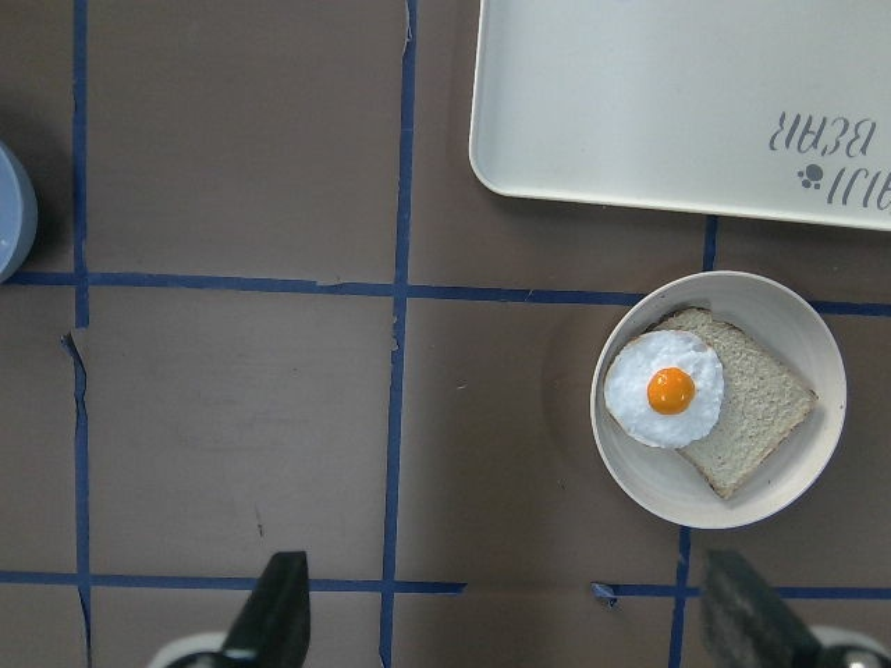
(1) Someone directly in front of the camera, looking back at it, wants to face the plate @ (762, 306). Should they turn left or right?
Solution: left
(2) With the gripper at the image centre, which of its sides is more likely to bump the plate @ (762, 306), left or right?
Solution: right
